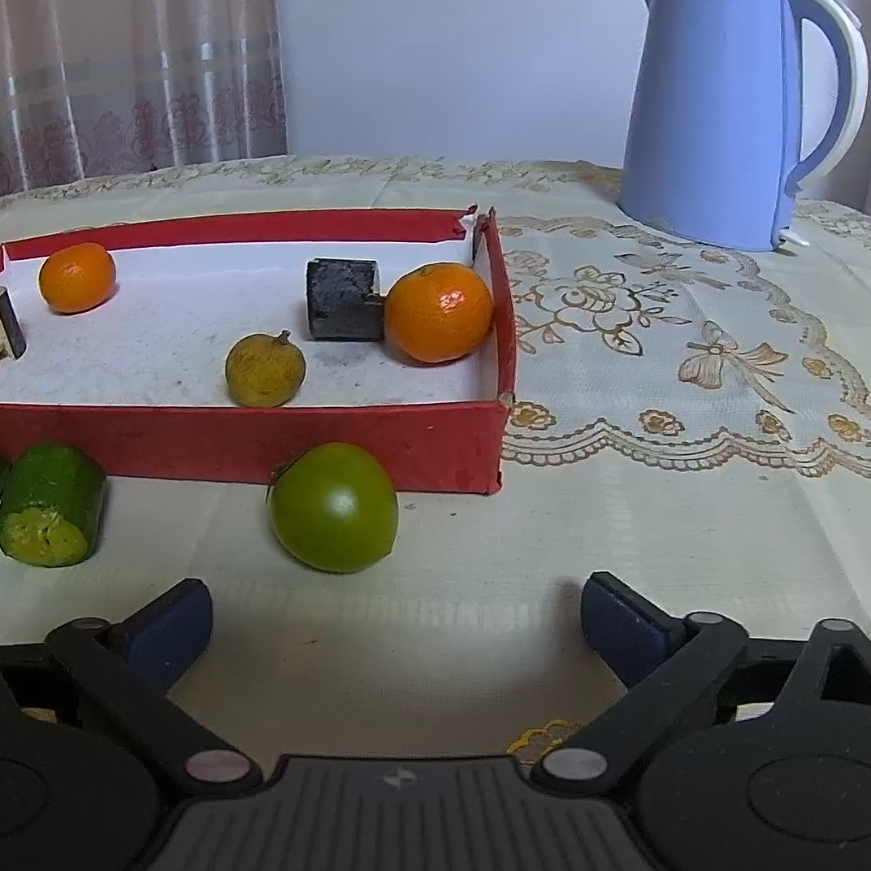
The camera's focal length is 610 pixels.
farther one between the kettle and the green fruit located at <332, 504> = the kettle
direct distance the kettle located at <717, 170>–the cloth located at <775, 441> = 11 inches
